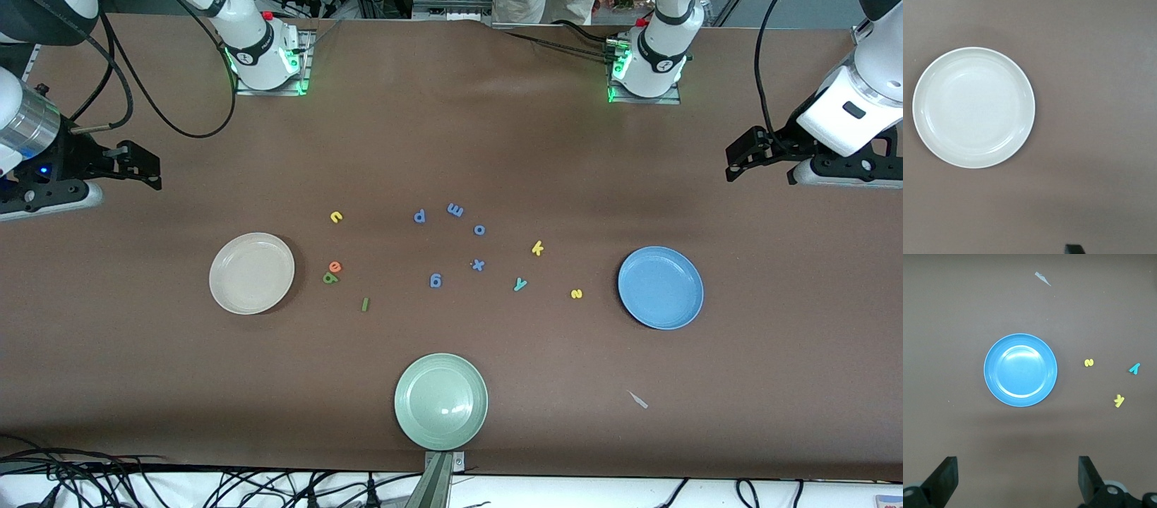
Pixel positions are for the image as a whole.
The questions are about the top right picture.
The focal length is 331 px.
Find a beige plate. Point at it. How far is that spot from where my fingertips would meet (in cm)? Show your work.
Where the fingertips would meet: pixel (970, 251), depth ≈ 16.4 cm
Beige plate: pixel (973, 106), depth ≈ 55.1 cm
Forward = object depth - fingertip depth = 55.1 - 16.4 = 38.7 cm
Right of the fingertips ≈ -2.1 cm
Down from the fingertips ≈ -10.1 cm
Total distance = √(forward² + right² + down²) = √(38.7² + (-2.1)² + (-10.1)²) = 40.1 cm
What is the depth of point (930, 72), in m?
0.526
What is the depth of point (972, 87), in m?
0.545
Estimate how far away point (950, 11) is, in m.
0.528
